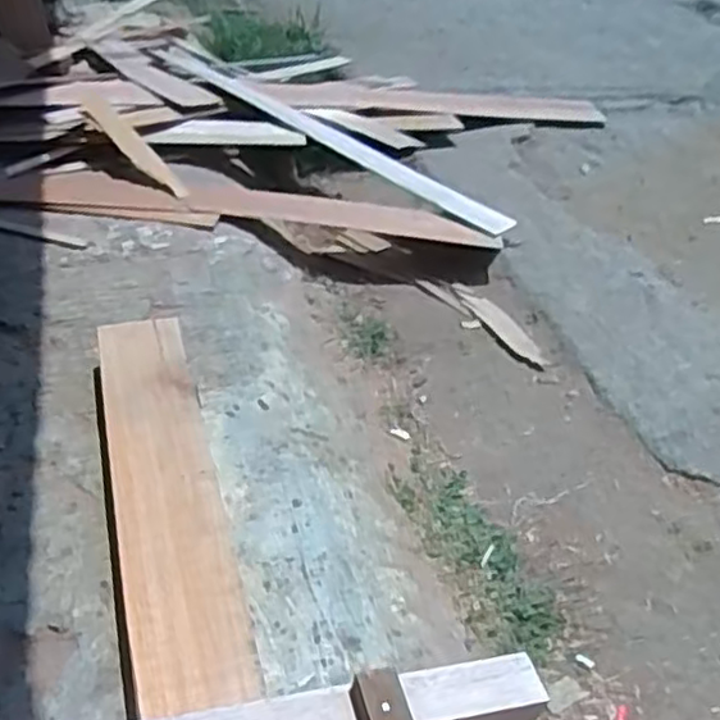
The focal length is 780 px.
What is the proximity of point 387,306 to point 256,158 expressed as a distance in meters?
0.510

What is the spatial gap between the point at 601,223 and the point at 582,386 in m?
0.603

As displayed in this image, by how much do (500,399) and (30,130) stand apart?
1.043m

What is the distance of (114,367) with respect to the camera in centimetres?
100.0

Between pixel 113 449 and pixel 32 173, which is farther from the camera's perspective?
pixel 32 173

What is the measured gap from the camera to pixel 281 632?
780 millimetres

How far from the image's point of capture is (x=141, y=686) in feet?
2.129

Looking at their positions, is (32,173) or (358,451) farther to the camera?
(32,173)

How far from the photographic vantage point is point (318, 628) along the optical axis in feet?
2.581

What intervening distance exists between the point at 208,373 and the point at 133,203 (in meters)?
0.502

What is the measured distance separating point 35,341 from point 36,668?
1.842 ft

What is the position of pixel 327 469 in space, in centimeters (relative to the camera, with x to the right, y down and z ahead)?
(-4.5, 14.5, 100.4)

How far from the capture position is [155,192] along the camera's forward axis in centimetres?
146.3

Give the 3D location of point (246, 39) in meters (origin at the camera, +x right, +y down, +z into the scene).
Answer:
(-0.336, -0.885, 2.314)

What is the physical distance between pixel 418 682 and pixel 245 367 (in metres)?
0.620

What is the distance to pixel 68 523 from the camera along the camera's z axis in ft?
2.813

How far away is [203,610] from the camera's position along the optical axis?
2.365 ft

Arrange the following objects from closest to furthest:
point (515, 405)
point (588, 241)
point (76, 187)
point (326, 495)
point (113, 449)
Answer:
1. point (113, 449)
2. point (326, 495)
3. point (515, 405)
4. point (76, 187)
5. point (588, 241)

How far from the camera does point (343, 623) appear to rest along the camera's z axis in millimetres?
799

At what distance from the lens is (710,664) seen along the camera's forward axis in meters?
0.943

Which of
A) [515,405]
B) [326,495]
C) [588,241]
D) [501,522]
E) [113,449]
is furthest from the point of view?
[588,241]

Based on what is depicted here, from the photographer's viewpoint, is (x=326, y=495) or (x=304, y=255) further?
(x=304, y=255)

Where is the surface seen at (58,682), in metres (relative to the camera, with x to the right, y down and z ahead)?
(-0.301, 0.322, 0.707)
